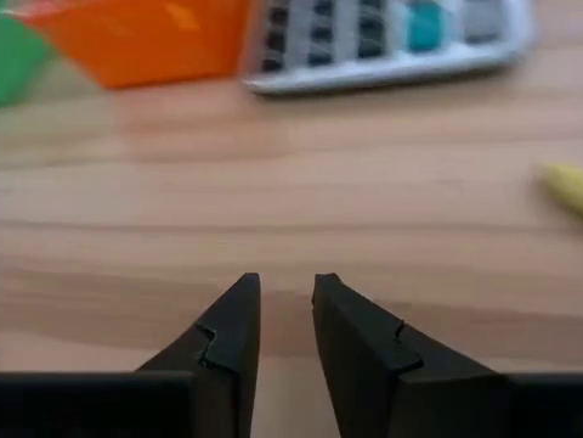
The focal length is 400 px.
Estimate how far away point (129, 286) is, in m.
0.156
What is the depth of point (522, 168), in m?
0.133
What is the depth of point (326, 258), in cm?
13.7
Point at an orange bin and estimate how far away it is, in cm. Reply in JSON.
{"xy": [139, 41], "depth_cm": 19.6}
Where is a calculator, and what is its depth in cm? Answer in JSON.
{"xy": [330, 44], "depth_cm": 17.8}
